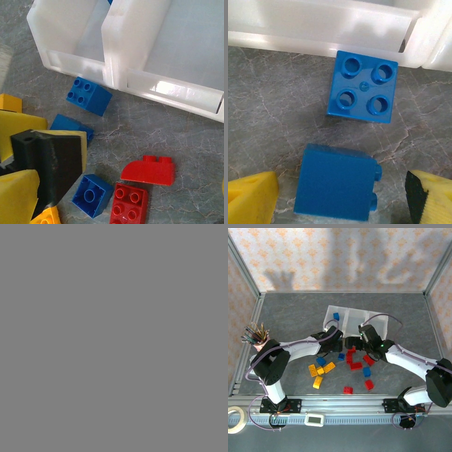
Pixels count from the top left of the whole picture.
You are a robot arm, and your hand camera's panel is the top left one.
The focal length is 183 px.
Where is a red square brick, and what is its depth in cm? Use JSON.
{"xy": [130, 201], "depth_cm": 18.0}
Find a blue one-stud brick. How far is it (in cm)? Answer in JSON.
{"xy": [91, 195], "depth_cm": 19.7}
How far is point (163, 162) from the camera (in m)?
0.168
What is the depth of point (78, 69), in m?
0.219
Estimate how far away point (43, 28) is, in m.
0.229
